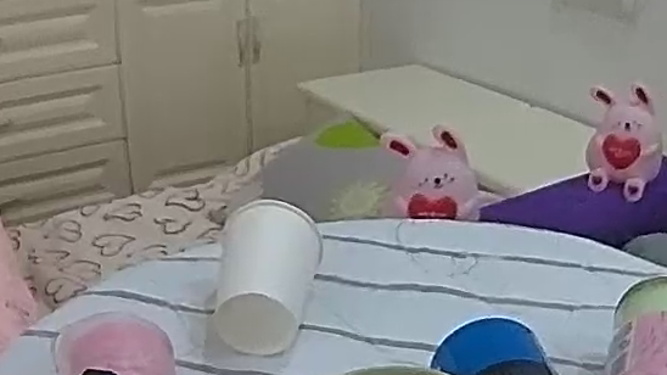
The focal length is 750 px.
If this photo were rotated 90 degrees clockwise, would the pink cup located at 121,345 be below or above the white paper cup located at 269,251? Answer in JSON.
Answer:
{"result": "above"}
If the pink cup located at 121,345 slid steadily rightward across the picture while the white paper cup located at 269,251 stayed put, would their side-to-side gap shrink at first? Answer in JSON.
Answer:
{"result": "yes"}
